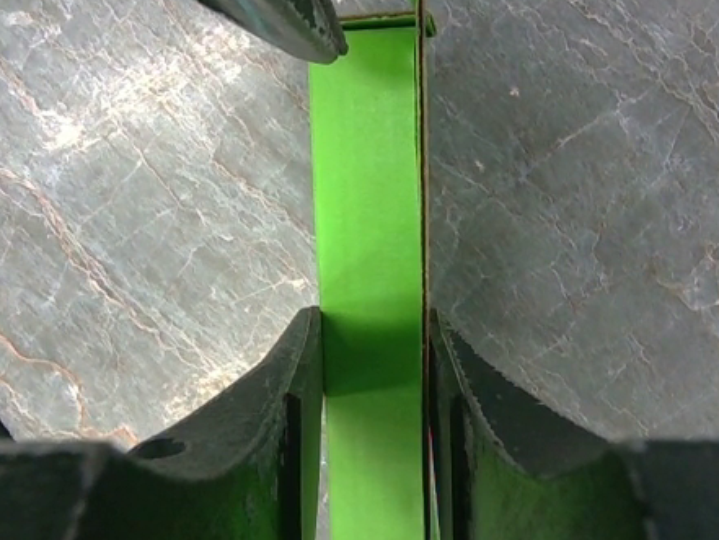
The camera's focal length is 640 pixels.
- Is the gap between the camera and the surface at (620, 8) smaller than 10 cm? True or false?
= False.
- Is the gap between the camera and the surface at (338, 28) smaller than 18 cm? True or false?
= True.
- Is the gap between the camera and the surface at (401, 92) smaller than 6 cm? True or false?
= False.
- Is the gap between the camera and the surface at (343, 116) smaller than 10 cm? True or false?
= False.
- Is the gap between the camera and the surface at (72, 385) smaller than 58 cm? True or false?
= True.
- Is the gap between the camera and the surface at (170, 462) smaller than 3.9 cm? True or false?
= False.
